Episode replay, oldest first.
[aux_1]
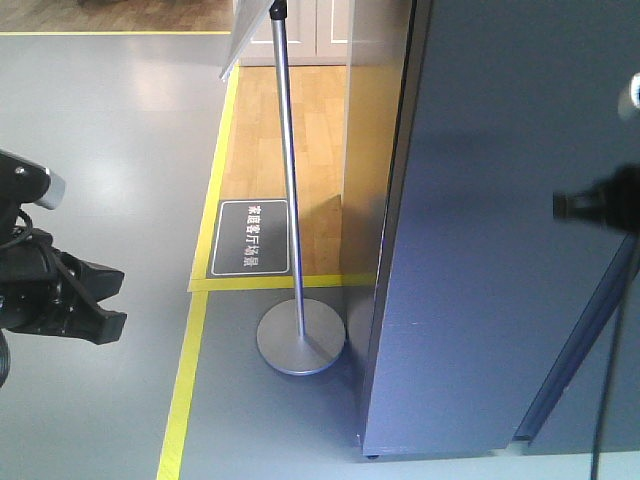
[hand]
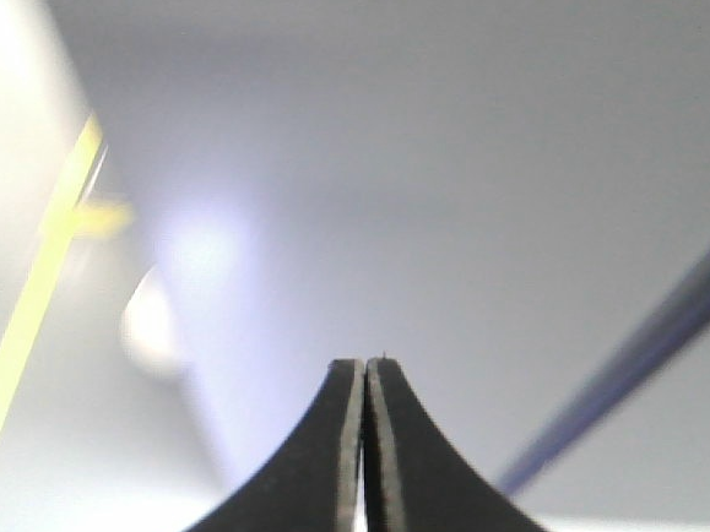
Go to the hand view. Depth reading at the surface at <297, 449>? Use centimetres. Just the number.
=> 8.4
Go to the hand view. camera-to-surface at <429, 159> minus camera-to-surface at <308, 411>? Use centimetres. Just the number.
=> 22.7
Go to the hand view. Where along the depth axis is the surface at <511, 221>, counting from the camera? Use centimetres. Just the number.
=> 36.3
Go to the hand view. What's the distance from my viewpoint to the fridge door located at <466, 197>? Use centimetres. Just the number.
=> 34.5
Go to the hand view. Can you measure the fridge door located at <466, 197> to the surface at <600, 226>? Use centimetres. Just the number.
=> 8.5
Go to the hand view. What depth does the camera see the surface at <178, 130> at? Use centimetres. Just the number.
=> 31.5
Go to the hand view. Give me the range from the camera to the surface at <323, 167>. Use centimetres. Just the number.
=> 33.1
